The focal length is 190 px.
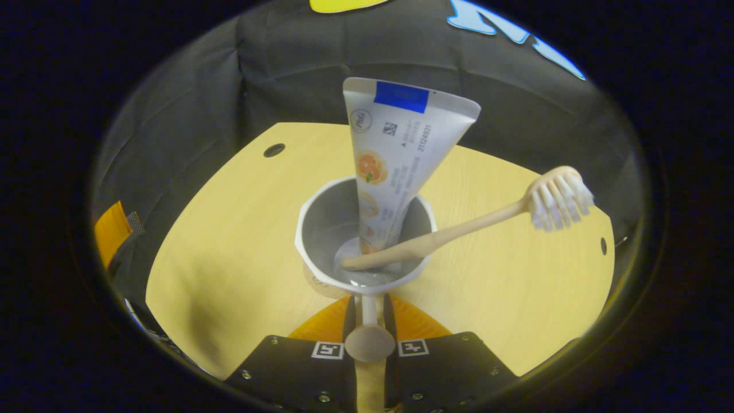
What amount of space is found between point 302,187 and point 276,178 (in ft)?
0.228

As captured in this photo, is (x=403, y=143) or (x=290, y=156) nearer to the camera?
(x=403, y=143)

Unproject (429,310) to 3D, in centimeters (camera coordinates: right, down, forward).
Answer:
(6.7, 12.4, 16.8)

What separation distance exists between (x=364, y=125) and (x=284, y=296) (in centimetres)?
21.9

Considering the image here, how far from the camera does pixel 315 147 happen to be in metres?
0.348

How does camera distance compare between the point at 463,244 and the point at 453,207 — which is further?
the point at 453,207

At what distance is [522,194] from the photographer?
0.247 metres

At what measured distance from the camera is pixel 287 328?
15.9 centimetres

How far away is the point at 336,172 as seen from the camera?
29.7 centimetres

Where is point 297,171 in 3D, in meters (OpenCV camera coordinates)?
(-0.128, -0.082, 0.307)

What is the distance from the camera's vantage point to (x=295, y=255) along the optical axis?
216 millimetres

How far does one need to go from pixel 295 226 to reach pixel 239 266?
0.112 meters

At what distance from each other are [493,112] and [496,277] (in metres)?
0.429

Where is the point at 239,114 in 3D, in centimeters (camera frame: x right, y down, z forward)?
(-58.2, -49.8, 56.3)

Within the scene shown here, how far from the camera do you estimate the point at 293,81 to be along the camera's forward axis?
0.447m

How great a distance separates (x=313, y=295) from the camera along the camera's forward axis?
0.186 meters

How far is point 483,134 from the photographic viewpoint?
1.264 feet

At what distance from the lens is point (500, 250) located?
199 millimetres

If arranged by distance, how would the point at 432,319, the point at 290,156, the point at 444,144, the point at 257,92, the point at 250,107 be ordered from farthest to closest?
the point at 250,107 → the point at 257,92 → the point at 290,156 → the point at 432,319 → the point at 444,144

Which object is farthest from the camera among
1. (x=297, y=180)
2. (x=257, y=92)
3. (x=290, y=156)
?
(x=257, y=92)

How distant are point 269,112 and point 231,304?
79.9cm

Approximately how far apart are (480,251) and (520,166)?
410mm

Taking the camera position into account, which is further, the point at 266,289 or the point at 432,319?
the point at 266,289
